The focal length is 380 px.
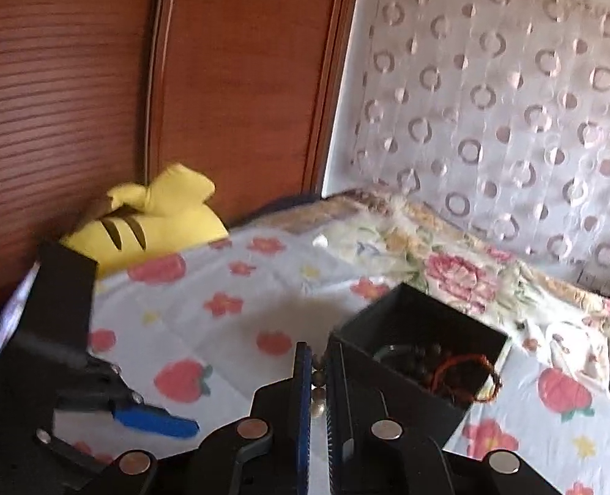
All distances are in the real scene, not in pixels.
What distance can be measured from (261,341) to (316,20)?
3.892 ft

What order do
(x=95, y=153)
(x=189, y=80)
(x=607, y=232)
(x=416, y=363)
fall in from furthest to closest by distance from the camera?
(x=607, y=232) → (x=189, y=80) → (x=95, y=153) → (x=416, y=363)

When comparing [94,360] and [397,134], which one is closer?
[94,360]

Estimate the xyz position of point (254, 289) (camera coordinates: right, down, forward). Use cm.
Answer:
(-6.0, 4.9, 44.3)

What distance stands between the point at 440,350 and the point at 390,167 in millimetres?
2060

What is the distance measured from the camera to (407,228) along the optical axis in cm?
133.1

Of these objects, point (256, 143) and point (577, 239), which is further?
point (577, 239)

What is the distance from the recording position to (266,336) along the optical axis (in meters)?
0.371

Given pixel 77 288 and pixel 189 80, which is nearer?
pixel 77 288

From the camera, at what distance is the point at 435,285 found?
40.97 inches

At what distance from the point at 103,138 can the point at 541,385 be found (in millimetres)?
971

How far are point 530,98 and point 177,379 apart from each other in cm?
207.1

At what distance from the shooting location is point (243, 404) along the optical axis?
0.948 ft

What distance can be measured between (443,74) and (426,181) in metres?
0.652

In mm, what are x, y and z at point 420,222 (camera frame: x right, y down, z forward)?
(439, -97, 1397)

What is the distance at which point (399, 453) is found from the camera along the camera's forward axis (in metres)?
0.067

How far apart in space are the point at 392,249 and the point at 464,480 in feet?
3.828

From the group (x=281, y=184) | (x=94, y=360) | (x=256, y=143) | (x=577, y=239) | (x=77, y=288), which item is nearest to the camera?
(x=77, y=288)

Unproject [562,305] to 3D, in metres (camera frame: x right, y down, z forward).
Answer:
(0.858, 0.186, 1.036)

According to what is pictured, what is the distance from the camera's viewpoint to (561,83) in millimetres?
1492

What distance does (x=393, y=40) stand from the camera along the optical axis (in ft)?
6.525

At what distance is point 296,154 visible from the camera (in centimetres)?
138.1

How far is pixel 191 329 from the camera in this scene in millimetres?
363
